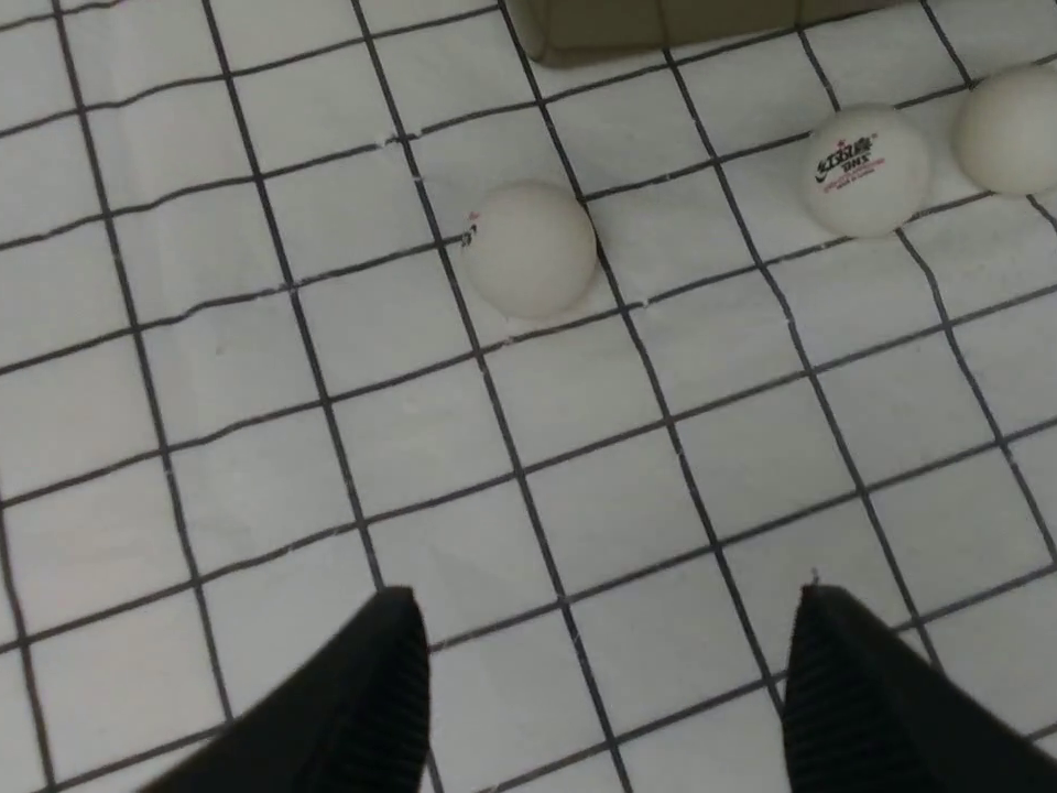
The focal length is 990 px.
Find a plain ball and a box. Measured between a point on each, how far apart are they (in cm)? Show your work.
Plain ball: pixel (529, 240), depth: about 28.1 cm
Box: pixel (622, 34), depth: about 32.4 cm
Gap in the image plane: about 7.9 cm
Depth gap = 32.4 - 28.1 = 4.3 cm
Straight-line distance = sqrt(gap in the image plane^2 + depth gap^2) = sqrt(7.9^2 + 4.3^2) = 9.0 cm
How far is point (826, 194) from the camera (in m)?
0.303
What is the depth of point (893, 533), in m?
0.299
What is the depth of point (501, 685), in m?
0.277
